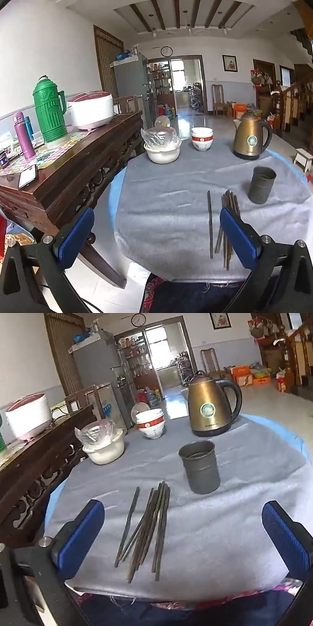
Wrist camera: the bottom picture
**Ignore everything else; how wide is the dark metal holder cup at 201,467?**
7.4cm

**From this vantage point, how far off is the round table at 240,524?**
31.5cm

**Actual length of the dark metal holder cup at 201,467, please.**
12.4cm

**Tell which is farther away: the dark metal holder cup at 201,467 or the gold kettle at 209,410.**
the gold kettle

